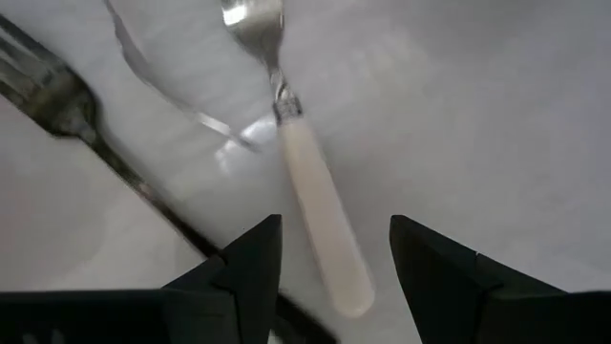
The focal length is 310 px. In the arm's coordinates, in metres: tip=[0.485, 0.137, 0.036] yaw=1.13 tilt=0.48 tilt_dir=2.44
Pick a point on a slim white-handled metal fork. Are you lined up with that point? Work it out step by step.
Slim white-handled metal fork: at (310, 195)
Going straight down, the gripper lands at: (322, 224)
Offset right in the image ≈ -0.006 m
Offset up in the image ≈ 0.014 m
Image right, in the arm's axes = (cos(yaw), sin(yaw)) = (cos(1.13), sin(1.13)) = (0.427, 0.904)
Image up, in the arm's axes = (-sin(yaw), cos(yaw)) = (-0.904, 0.427)
Move = offset right · image right + offset up · image up = -0.006 · (0.427, 0.904) + 0.014 · (-0.904, 0.427) = (-0.015, 0.001) m
Goal = tip + move = (0.485, 0.137) + (-0.015, 0.001) = (0.470, 0.138) m
Length of the move = √((-0.015)² + 0.001²) = 0.015 m
Lined up (within 0.02 m)? 0.015 < 0.02, so yes
